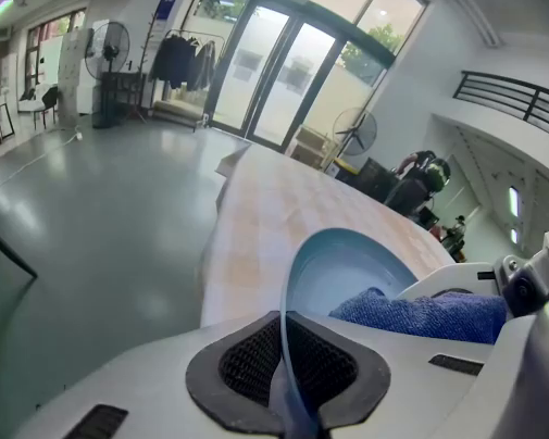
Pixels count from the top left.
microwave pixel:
Can't see any microwave.
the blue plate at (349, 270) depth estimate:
16 cm.
